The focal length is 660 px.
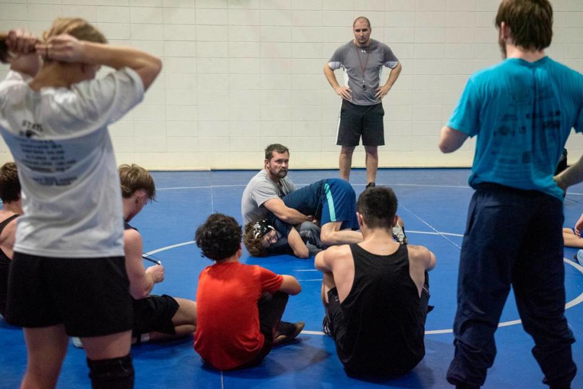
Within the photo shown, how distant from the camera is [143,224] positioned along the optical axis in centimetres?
779

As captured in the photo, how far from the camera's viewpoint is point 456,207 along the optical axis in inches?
343

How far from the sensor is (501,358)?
4027 millimetres

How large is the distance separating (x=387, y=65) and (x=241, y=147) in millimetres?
3708

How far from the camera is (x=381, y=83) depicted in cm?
1234

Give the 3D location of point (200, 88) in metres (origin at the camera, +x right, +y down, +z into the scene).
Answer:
(-1.68, -1.95, 12.20)

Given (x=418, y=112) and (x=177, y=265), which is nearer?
(x=177, y=265)

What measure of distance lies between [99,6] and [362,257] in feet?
31.5

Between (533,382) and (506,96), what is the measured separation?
176cm

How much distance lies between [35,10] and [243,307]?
9583 mm

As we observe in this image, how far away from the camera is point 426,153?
12773 mm

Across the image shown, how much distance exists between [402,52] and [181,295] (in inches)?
328

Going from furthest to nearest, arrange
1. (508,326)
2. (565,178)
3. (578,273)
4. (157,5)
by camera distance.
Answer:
(157,5) > (578,273) > (508,326) > (565,178)

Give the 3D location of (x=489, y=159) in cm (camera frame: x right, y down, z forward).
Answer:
(87, -15, 291)

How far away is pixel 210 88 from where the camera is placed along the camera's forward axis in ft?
40.1

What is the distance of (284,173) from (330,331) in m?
2.61

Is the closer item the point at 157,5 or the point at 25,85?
the point at 25,85

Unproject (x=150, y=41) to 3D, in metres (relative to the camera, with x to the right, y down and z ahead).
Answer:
(-2.53, -2.75, 11.94)

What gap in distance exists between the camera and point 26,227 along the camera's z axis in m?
2.35

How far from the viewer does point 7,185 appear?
13.6 feet

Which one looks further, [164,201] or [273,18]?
[273,18]

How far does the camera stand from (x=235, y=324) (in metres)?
3.80

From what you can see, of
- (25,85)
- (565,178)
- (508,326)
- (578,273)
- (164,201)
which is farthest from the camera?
(164,201)
